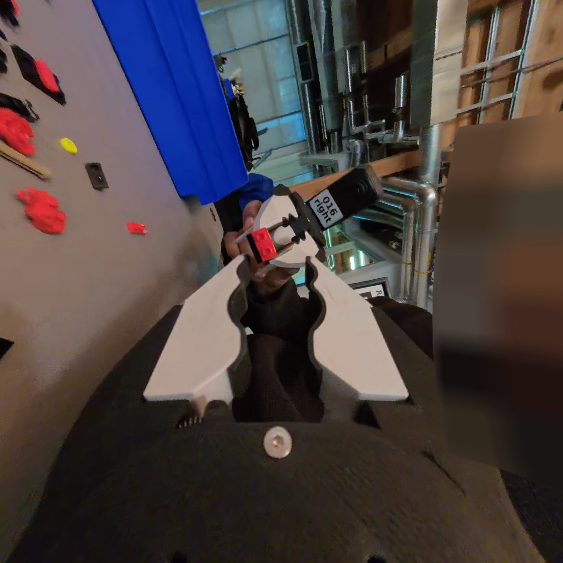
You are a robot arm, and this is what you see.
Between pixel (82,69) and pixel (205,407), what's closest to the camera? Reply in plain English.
Pixel (205,407) sits closer.

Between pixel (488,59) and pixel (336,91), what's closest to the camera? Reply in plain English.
Pixel (488,59) sits closer.

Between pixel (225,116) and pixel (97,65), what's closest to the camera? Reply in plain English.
Pixel (97,65) sits closer.

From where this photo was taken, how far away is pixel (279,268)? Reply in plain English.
Close to 29.3 centimeters.

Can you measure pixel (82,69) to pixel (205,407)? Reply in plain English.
~27.4 centimeters

